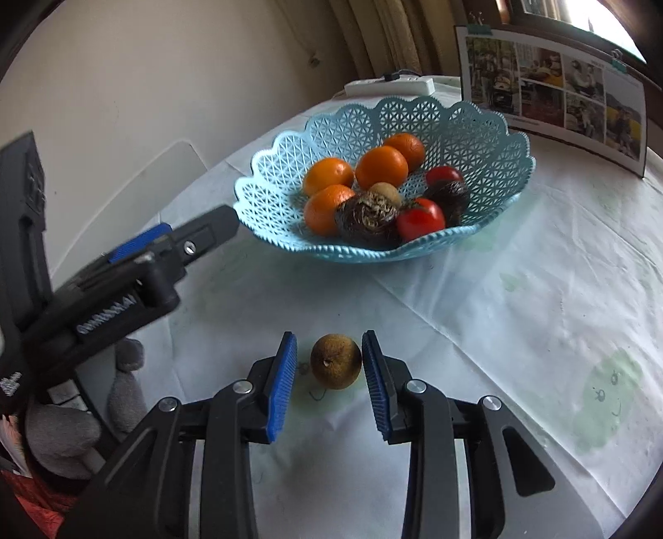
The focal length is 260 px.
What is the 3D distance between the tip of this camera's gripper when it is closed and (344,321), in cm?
2.1

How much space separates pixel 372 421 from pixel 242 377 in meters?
0.083

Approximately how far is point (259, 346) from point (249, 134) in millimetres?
718

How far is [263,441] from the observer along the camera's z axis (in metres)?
0.062

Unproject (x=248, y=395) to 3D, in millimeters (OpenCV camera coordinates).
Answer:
(-26, 38, 71)

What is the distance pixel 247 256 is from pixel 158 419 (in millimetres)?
169

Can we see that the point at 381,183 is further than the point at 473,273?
Yes

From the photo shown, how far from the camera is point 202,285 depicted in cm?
20.9

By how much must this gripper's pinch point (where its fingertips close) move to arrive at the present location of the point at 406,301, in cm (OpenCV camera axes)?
(4.3, -2.1, 1.2)

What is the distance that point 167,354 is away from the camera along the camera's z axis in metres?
0.171

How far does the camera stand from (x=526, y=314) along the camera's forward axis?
11.0 centimetres

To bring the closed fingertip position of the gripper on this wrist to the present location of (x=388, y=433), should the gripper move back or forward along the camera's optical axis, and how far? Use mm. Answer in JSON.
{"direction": "back", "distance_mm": 66}

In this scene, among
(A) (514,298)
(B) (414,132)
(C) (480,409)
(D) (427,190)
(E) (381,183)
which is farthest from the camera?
(B) (414,132)

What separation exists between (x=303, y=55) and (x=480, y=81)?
0.639 meters

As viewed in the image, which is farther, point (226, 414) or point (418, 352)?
point (418, 352)

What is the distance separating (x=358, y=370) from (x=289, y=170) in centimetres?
18.4

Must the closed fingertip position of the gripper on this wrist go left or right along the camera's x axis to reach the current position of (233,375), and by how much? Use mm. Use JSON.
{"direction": "left", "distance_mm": 62}

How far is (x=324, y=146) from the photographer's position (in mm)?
235

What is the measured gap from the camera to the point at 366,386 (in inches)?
4.70

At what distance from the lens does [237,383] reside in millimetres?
76

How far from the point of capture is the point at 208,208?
302 millimetres

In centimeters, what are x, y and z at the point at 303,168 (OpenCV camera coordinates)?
(-2.5, -10.0, 22.7)

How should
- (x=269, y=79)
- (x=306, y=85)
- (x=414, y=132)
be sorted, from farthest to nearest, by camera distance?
(x=306, y=85), (x=269, y=79), (x=414, y=132)

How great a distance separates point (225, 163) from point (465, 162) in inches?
14.96

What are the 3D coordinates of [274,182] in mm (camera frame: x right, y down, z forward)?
(-48, -79, 208)

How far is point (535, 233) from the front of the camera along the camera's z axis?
135mm

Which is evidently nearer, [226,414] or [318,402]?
[226,414]
